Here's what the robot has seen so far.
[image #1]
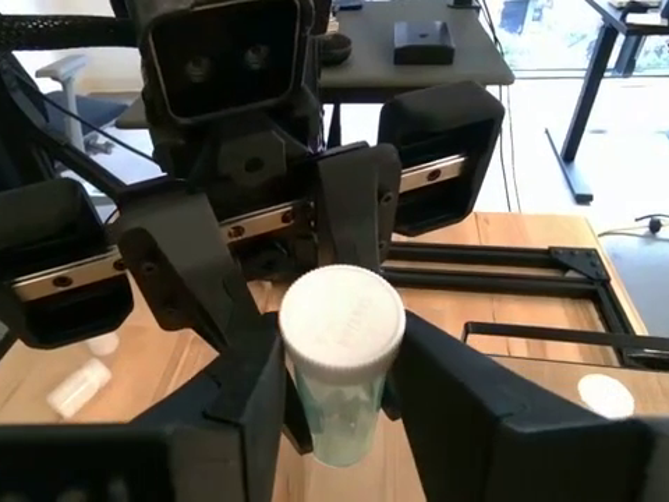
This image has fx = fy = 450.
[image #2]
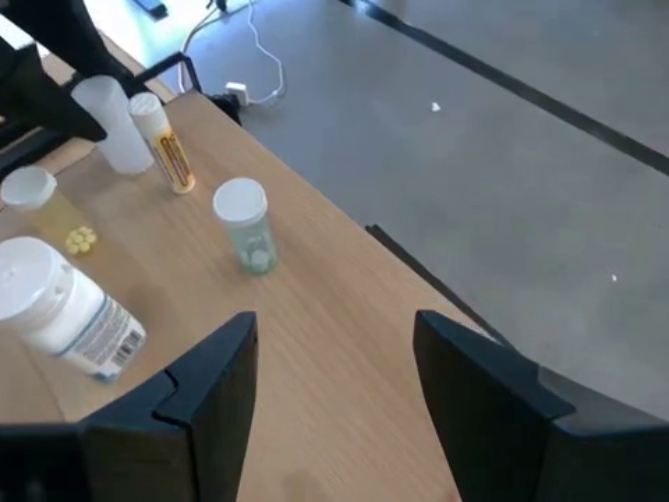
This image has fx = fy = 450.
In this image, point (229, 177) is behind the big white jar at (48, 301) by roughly 5 inches.
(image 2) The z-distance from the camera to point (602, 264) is 54 inches.
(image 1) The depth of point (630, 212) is 85 inches.
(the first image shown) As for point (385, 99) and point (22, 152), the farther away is point (385, 99).
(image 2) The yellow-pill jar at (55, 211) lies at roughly 9 inches from the camera.
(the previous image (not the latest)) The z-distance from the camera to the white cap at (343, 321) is 4 inches.
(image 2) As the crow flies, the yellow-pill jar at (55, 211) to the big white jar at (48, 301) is 3 inches.
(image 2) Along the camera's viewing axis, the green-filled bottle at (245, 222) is 9 inches out.
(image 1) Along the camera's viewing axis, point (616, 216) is 84 inches out.
